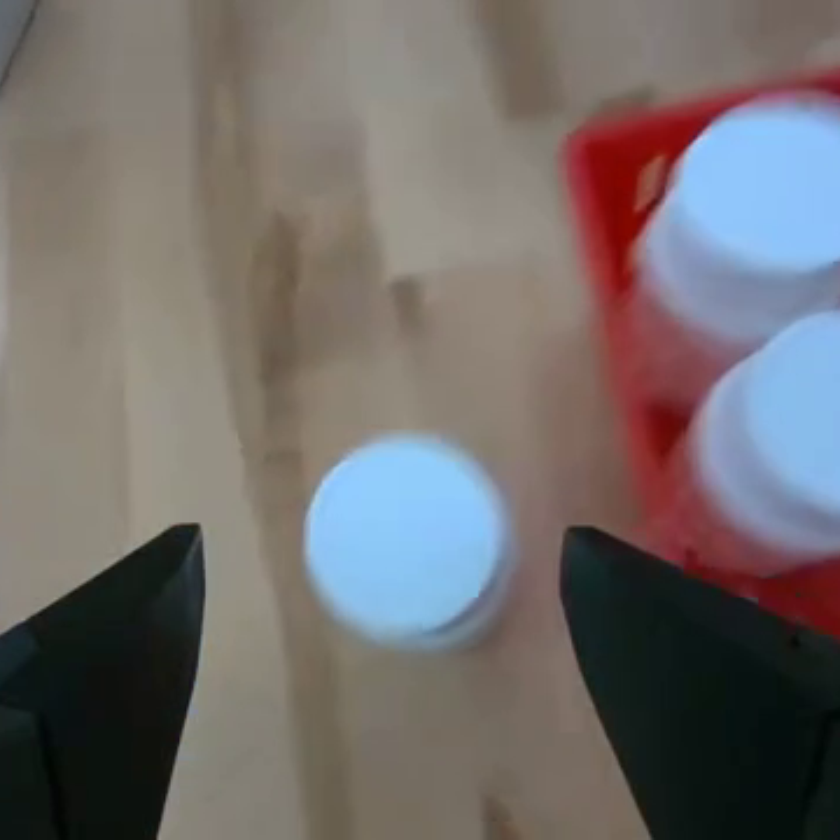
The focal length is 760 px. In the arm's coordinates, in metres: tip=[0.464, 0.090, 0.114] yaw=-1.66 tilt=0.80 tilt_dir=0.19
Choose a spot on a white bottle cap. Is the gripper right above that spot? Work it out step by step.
White bottle cap: pixel (407, 521)
Spot straight below the gripper: (415, 591)
Error right in the picture: about 0.000 m
Error up in the picture: about 0.012 m
Picture right, in the arm's axes = (cos(yaw), sin(yaw)) = (cos(-1.66), sin(-1.66)) = (-0.089, -0.996)
Picture up, in the arm's axes = (-sin(yaw), cos(yaw)) = (0.996, -0.089)
Move = error right * picture right + error up * picture up = 0.000 * (-0.089, -0.996) + 0.012 * (0.996, -0.089) = (0.012, -0.001) m
Target = tip + move = (0.464, 0.090) + (0.012, -0.001) = (0.476, 0.089) m
Distance to move = sqrt(0.012^2 + (-0.001)^2) = 0.012 m
Lined up (within 0.02 m)? 0.012 < 0.02, so yes
